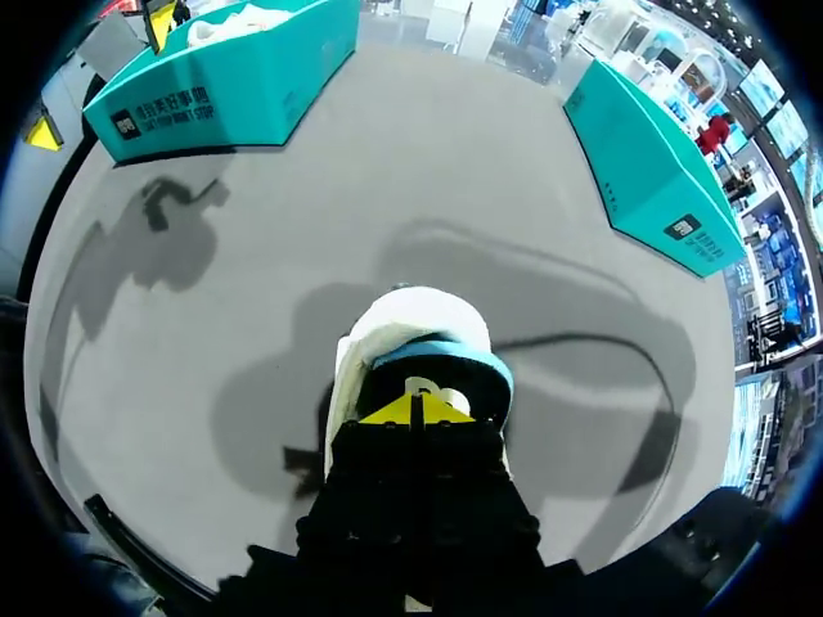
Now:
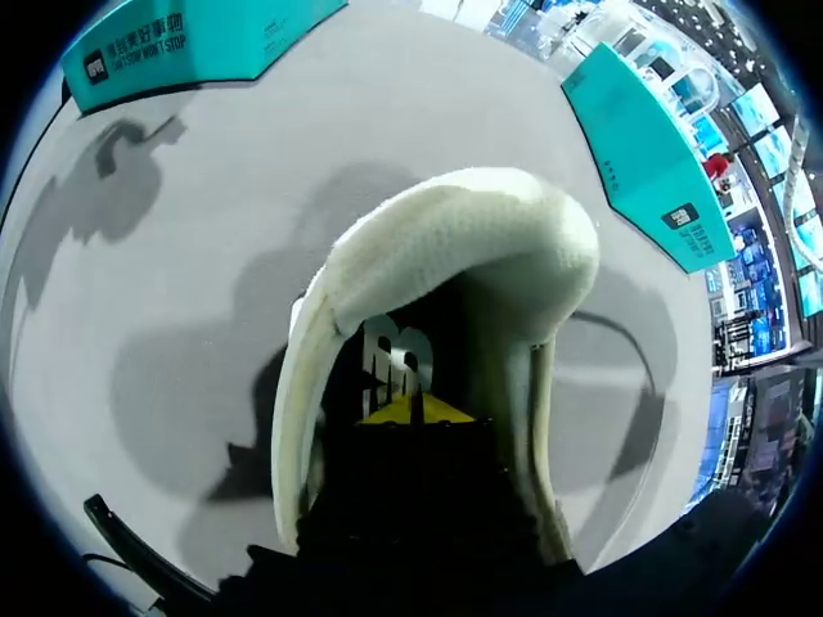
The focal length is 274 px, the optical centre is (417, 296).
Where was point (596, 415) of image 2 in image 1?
[604, 425]
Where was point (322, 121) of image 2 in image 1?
[346, 179]
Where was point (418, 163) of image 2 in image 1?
[434, 207]
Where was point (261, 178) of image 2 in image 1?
[300, 234]
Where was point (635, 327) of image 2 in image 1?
[645, 340]
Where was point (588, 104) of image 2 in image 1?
[587, 125]
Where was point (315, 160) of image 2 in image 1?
[344, 217]
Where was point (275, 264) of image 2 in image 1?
[319, 308]
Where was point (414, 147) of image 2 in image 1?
[428, 197]
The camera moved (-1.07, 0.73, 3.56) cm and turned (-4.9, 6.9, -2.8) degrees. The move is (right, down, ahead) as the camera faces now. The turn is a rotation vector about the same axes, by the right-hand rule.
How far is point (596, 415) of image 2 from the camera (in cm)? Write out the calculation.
Match in image 1: (604, 425)
Lens distortion: too large to triangulate
Estimated depth ~ 18.8 cm
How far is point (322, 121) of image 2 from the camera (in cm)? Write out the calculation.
Match in image 1: (346, 179)
Lens distortion: too large to triangulate
Estimated depth ~ 16.8 cm
